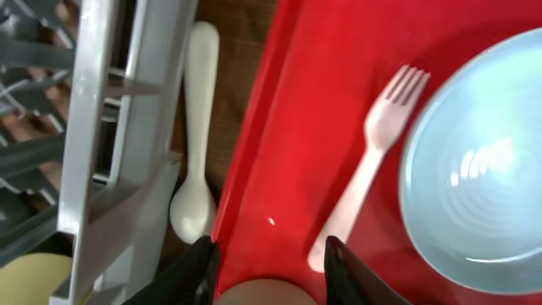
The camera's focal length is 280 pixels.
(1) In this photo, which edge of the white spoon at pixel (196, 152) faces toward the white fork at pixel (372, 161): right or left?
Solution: right
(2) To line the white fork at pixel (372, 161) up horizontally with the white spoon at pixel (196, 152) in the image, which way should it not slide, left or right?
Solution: right
